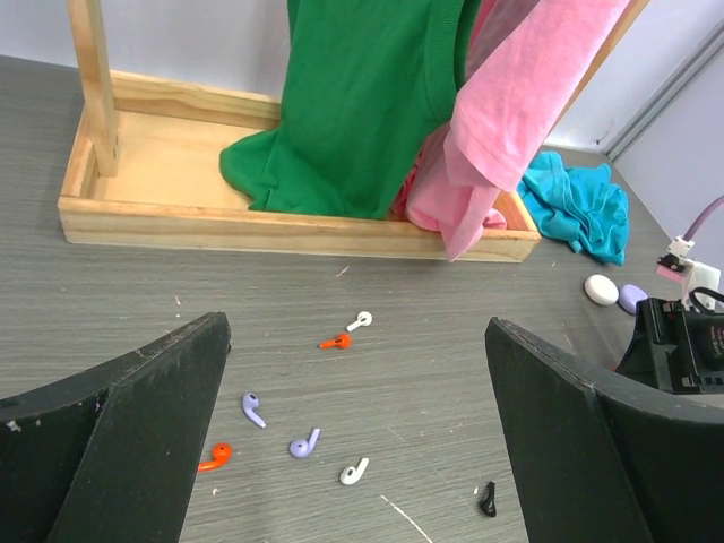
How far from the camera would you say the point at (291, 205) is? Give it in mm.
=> Estimated at 526 mm.
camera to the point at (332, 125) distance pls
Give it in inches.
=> The camera is 19.1 in from the point at (332, 125).
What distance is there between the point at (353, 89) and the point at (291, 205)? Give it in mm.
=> It comes to 154 mm.
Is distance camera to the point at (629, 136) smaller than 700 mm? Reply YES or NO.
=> NO
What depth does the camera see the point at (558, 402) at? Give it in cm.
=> 9.5 cm or so.
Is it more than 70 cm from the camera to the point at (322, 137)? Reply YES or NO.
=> NO
